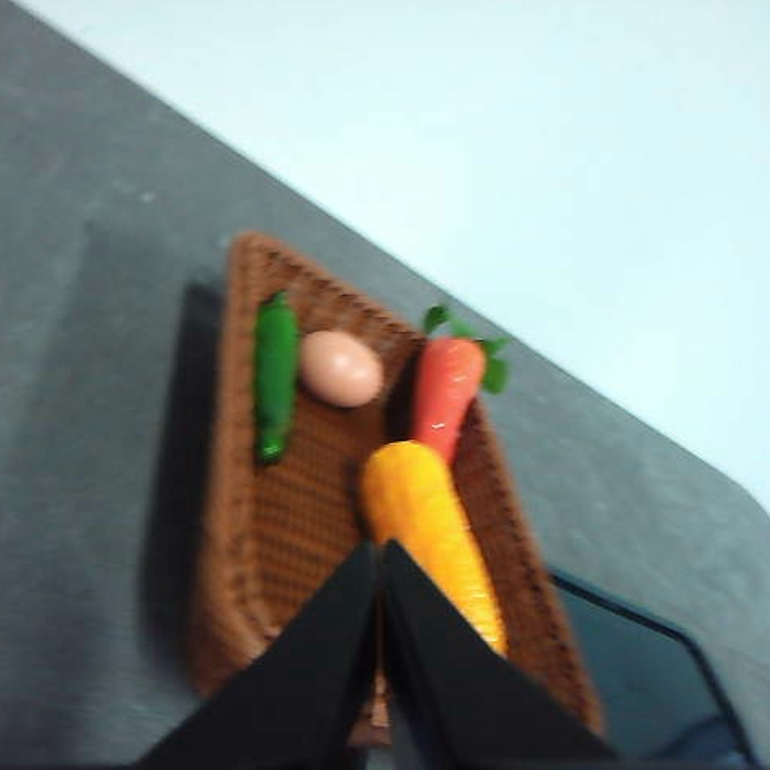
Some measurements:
Which way the corn at column 411, row 503 moves to reach the green vegetable at column 276, row 319, left or right in the image: left.
Vertical direction in the photo, the green vegetable at column 276, row 319 to the brown wicker basket at column 282, row 521: down.
To line up with the gripper, the brown wicker basket at column 282, row 521 must be moved to the right in this image.
Toward the green vegetable at column 276, row 319, the corn at column 411, row 503 must move in the image in this vertical direction: up.
